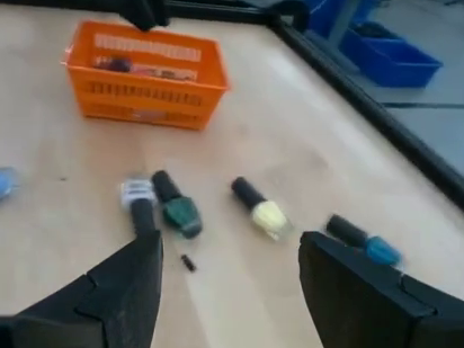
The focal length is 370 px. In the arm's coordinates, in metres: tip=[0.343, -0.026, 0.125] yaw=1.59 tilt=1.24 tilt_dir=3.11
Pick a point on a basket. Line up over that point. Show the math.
Basket: at (130, 96)
Spot straight below the gripper: below the image
Error right in the image ≈ -0.059 m
Error up in the image ≈ 0.239 m
Image right, in the arm's axes = (cos(yaw), sin(yaw)) = (cos(1.59), sin(1.59)) = (-0.019, 1.000)
Image up, in the arm's axes = (-sin(yaw), cos(yaw)) = (-1.000, -0.019)
Move = error right * image right + error up * image up = -0.059 * (-0.019, 1.000) + 0.239 * (-1.000, -0.019) = (-0.238, -0.064) m
Target = tip + move = (0.343, -0.026) + (-0.238, -0.064) = (0.105, -0.090) m
Distance to move = sqrt((-0.238)^2 + (-0.064)^2) = 0.246 m
Lined up already (within 0.02 m)? 0.246 >= 0.02, so no
